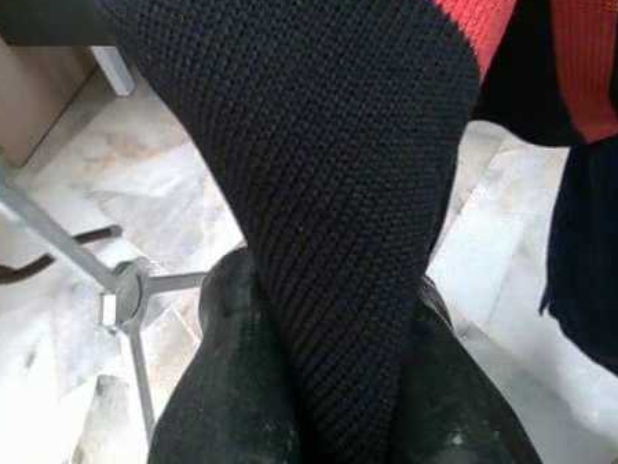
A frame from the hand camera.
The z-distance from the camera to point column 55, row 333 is 93 cm.
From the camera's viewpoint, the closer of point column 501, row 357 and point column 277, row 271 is point column 277, row 271.
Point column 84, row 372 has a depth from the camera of 87 cm.
